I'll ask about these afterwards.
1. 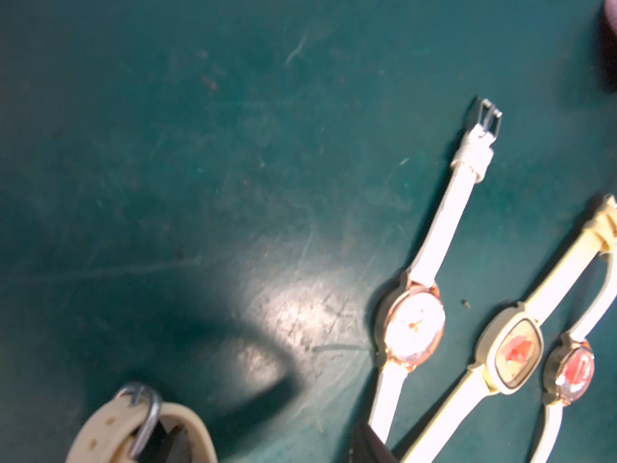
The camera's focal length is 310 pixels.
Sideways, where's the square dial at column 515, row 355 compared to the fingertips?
11.2 centimetres right

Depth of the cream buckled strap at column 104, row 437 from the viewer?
7.8 centimetres

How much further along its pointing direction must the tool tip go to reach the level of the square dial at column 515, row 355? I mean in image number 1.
4.4 centimetres

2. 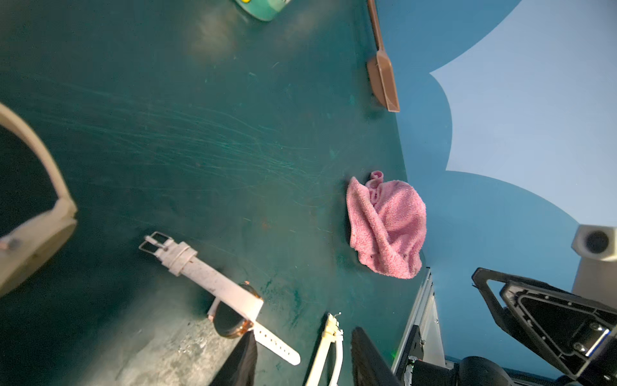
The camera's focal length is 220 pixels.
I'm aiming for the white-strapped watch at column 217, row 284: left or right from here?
left

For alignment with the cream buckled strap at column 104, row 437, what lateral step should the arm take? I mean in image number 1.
4.3 centimetres left

